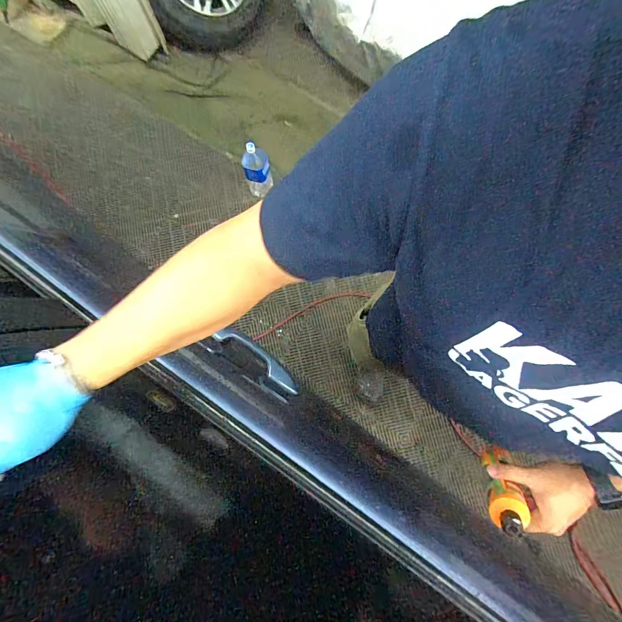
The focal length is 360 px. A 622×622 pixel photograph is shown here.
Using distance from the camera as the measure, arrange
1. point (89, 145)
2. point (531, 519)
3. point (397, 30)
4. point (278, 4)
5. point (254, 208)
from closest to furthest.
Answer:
1. point (254, 208)
2. point (531, 519)
3. point (397, 30)
4. point (278, 4)
5. point (89, 145)

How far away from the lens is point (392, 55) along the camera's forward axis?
4.678ft

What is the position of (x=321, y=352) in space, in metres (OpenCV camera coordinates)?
(0.048, 0.180, 1.564)

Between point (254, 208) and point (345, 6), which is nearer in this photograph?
point (254, 208)

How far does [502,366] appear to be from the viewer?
0.30 m

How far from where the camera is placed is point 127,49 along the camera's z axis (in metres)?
1.76

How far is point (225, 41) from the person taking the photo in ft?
5.95

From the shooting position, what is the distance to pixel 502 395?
0.34 meters

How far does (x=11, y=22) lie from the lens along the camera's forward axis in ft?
6.33

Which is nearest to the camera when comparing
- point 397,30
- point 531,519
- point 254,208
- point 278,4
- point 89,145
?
point 254,208

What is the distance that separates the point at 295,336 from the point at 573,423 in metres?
1.29

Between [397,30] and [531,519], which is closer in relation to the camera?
[531,519]

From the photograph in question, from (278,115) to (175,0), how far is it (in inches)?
26.53

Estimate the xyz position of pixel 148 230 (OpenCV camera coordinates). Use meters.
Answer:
(-0.712, -0.351, 1.573)

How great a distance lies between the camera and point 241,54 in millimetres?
1841

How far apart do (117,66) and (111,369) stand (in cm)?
209.5

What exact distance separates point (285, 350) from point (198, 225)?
0.73 metres

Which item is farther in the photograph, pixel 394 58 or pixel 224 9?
pixel 224 9

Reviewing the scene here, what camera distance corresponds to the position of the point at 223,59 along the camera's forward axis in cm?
185.0

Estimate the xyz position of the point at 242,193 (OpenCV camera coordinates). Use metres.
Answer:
(-0.346, -0.592, 1.802)

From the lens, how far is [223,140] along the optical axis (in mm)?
1818

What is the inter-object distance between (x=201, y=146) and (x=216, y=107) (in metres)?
0.22

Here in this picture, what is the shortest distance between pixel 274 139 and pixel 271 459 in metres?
1.73
